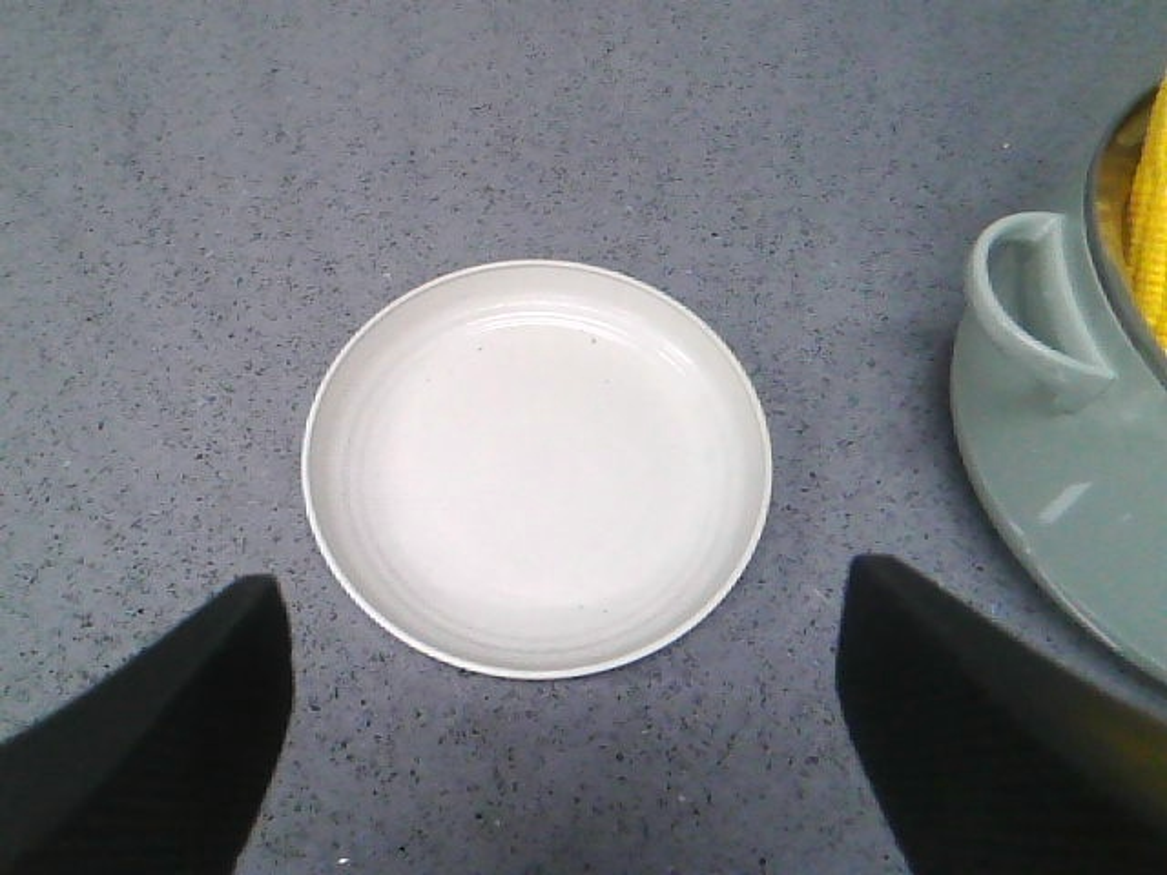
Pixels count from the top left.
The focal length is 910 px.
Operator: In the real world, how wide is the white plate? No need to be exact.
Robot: ~19 centimetres
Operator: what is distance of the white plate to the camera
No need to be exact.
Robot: ~40 centimetres
